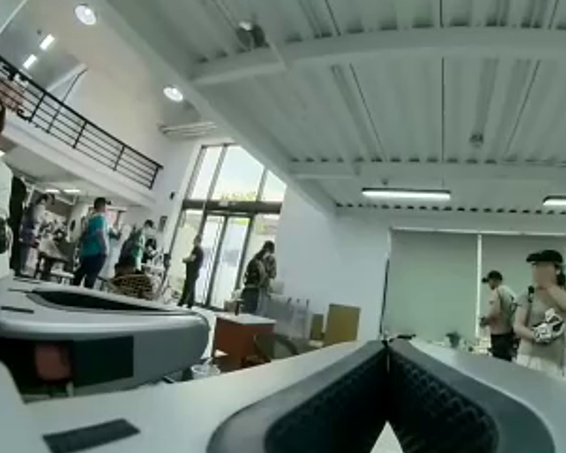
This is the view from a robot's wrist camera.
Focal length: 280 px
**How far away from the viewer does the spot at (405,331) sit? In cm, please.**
475.5 centimetres

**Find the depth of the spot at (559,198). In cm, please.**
232.4 centimetres

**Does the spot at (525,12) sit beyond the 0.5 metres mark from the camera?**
yes

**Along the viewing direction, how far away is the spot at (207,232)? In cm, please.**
703.0 centimetres

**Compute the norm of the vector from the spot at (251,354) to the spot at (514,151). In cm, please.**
377.7 centimetres

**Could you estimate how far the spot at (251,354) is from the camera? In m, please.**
3.161 metres

